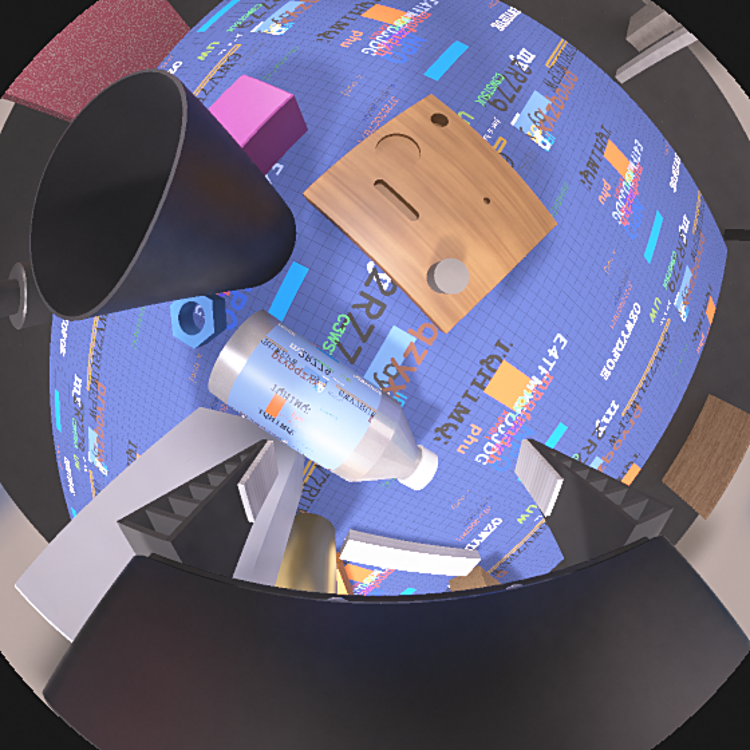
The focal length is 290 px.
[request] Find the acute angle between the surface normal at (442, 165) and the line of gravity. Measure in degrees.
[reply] 0°
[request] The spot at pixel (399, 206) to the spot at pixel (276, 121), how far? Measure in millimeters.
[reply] 99 mm
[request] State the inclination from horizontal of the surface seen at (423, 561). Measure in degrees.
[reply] 0°
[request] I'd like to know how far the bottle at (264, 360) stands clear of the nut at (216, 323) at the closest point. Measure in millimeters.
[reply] 26 mm
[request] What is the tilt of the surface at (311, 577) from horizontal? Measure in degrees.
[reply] 84°
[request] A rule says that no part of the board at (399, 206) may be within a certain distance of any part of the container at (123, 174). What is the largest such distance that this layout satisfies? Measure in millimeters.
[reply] 12 mm
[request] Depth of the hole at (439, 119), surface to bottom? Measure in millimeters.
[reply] 14 mm
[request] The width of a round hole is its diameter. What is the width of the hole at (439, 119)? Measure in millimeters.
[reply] 13 mm
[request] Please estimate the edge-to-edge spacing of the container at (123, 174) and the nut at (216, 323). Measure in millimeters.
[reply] 9 mm
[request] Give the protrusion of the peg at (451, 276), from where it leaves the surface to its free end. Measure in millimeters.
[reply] 22 mm
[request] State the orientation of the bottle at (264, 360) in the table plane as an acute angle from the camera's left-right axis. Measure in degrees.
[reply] 36°
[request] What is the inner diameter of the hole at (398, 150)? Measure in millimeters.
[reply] 29 mm
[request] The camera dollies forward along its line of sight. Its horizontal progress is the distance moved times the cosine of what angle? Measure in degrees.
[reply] 73°
